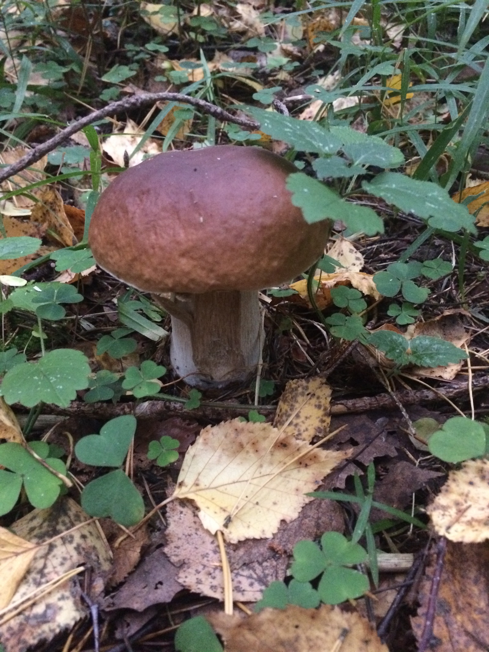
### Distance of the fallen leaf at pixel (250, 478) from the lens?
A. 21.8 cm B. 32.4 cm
A. 21.8 cm

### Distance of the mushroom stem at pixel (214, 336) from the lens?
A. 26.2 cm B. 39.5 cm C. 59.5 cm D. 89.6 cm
A. 26.2 cm

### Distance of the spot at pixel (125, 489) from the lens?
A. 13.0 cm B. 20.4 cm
B. 20.4 cm

